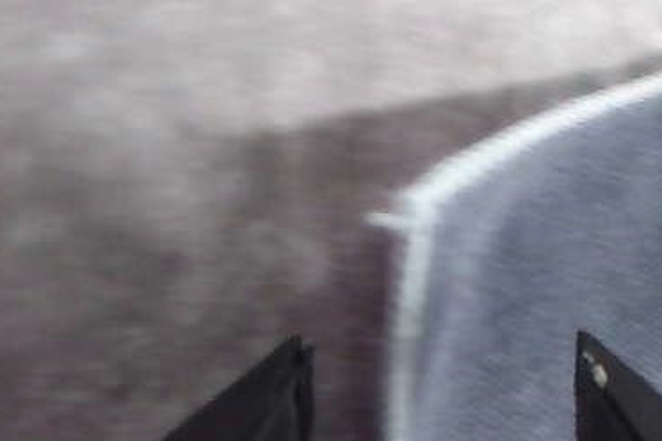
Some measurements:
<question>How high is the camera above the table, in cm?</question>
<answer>12</answer>
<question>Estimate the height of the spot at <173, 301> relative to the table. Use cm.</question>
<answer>0</answer>
